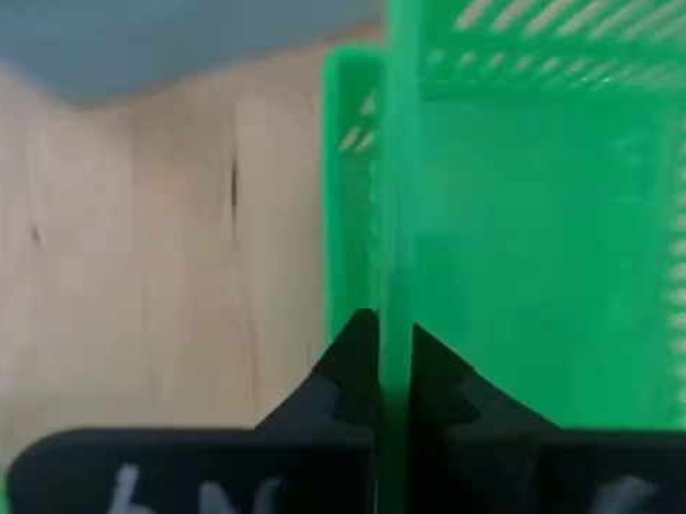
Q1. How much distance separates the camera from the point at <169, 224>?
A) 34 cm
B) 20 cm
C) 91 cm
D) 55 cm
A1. B

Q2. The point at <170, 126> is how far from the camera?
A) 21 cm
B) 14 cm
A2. A

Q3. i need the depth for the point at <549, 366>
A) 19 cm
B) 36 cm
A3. A

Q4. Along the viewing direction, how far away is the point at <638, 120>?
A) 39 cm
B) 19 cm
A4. B

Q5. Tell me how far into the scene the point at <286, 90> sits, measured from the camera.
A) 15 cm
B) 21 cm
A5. B

